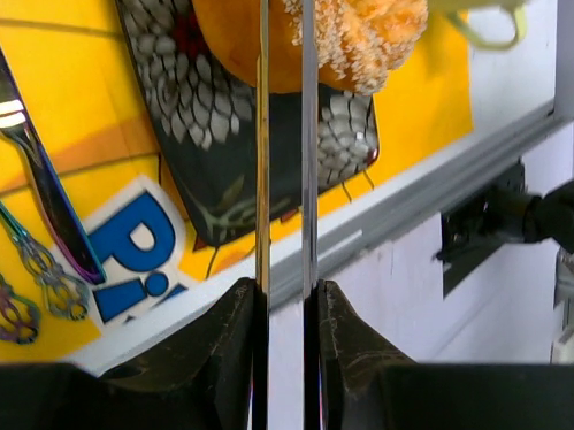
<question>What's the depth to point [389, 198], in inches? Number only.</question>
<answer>18.4</answer>
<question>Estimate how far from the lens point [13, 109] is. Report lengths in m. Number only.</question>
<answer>0.246</answer>
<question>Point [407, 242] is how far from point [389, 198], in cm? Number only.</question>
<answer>6.0</answer>
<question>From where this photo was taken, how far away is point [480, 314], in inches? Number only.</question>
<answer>25.6</answer>
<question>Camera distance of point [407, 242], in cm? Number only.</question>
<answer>49.4</answer>
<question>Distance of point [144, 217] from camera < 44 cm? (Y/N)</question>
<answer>Y</answer>
